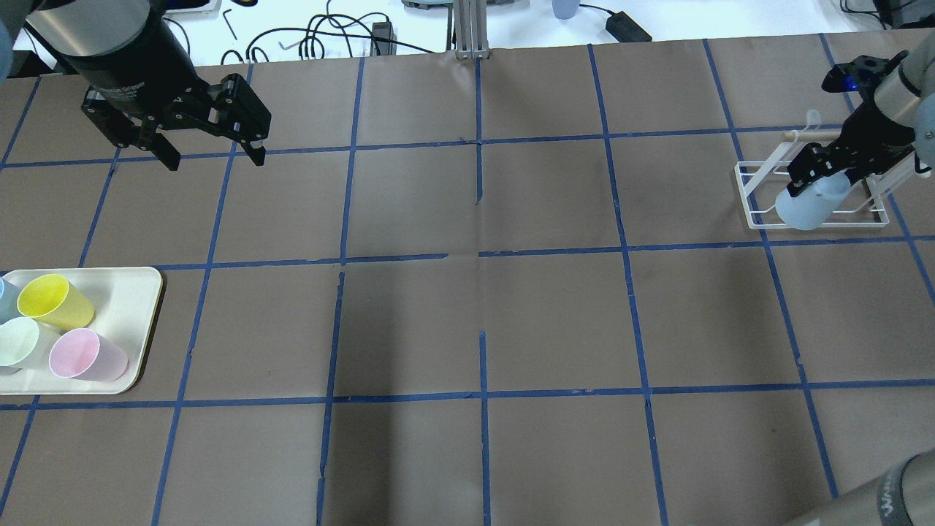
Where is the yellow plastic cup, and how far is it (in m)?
(50, 299), 0.843 m
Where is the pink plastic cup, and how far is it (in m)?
(83, 355), 0.808 m
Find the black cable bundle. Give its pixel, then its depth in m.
(321, 25), 1.232 m
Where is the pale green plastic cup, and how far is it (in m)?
(23, 341), 0.815 m
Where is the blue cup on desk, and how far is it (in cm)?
(565, 9), 118.8 cm
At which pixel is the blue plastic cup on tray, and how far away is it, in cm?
(9, 310), 81.9 cm
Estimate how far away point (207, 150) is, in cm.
101.3
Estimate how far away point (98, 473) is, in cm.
76.9
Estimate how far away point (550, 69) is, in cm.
104.6
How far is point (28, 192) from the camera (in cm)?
99.3
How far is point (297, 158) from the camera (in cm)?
99.0
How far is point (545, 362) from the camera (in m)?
0.80
